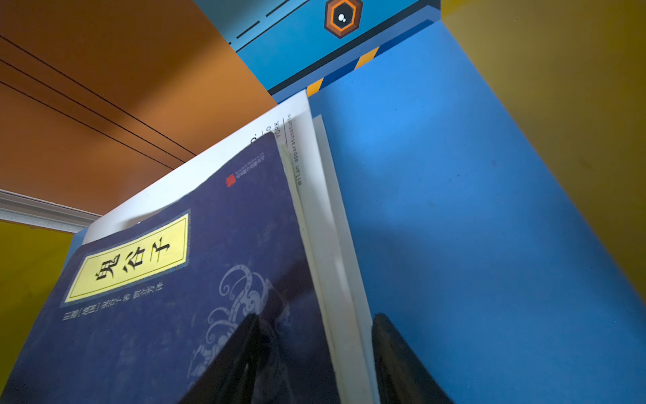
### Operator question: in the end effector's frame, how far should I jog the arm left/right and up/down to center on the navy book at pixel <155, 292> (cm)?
Left: 9.6cm, down: 2.4cm

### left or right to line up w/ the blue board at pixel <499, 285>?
Right

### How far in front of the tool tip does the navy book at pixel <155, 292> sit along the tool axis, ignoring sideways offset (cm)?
Roughly 3.9cm

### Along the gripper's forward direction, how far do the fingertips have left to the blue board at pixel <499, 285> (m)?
Roughly 0.006m

